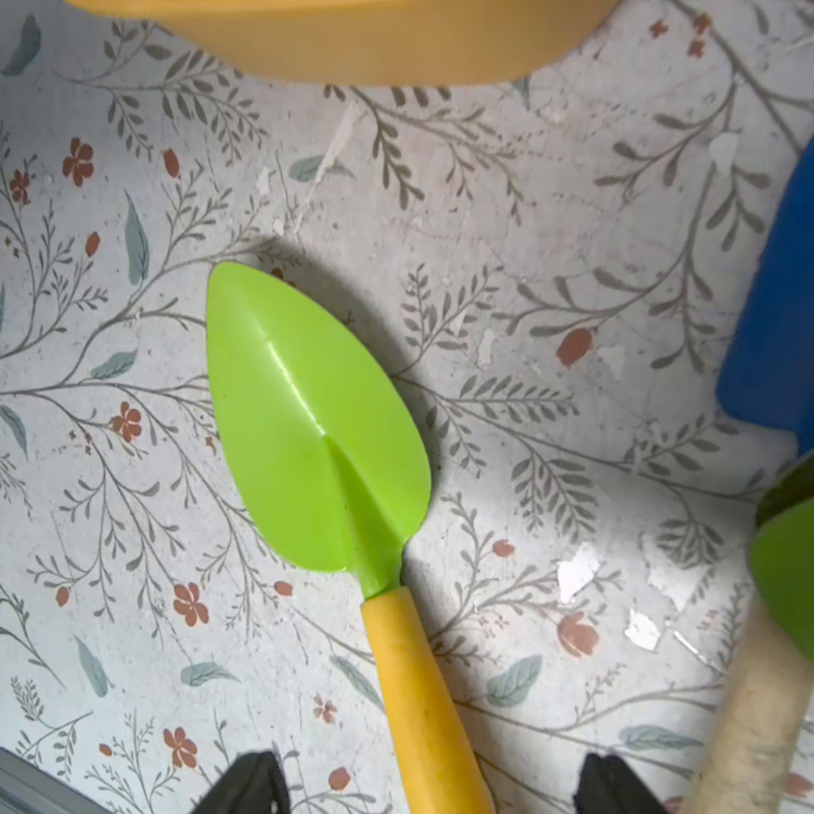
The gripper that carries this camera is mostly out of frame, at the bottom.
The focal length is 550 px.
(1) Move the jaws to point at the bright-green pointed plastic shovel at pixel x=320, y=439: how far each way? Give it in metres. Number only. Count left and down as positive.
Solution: (0.040, -0.013)
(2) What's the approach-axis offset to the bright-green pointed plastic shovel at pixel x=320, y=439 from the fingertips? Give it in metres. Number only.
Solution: 0.110
